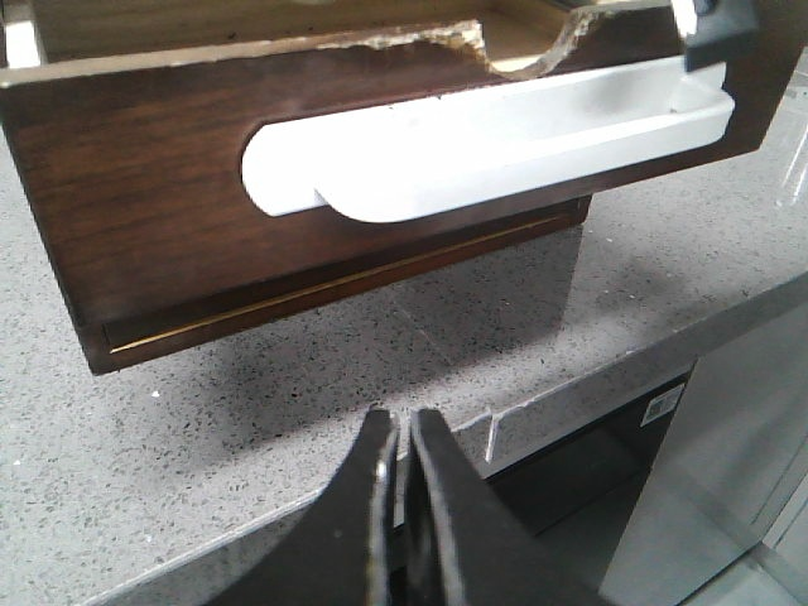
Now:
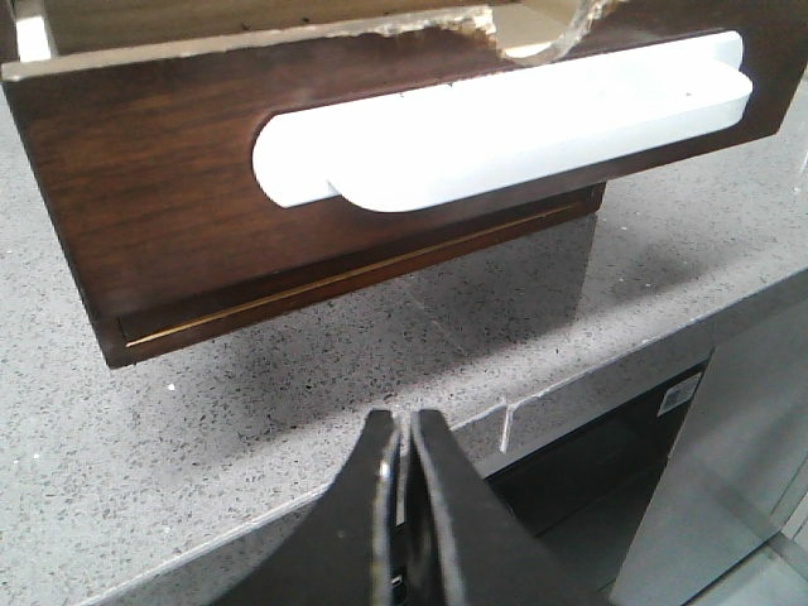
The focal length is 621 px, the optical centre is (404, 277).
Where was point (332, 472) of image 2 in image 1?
[318, 480]
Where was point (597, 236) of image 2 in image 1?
[583, 248]
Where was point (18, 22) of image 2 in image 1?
[7, 26]
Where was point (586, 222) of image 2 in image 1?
[572, 234]
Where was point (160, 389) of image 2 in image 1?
[144, 396]
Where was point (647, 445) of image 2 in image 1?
[630, 455]
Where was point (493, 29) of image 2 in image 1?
[481, 44]
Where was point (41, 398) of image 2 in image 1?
[22, 404]
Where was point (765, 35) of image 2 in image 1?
[747, 54]
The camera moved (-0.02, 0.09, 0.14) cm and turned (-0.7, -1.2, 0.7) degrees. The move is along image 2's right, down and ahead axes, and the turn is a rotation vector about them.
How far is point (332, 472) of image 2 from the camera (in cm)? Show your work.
Match in image 1: (318, 480)
Lens distortion: small
With the camera's turn undone = (318, 480) rotated by (0.7, 1.2, -0.7) degrees = (334, 472)
Parallax in x = 334 - 332 = 2 px, too small to triangulate
Estimated depth ≈ 29.5 cm
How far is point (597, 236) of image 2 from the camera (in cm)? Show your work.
Match in image 1: (583, 248)
Lens distortion: small
With the camera's turn undone = (583, 248) rotated by (0.7, 1.2, -0.7) degrees = (597, 238)
Parallax in y = 238 - 236 = 2 px, too small to triangulate
Estimated depth ≈ 46.4 cm
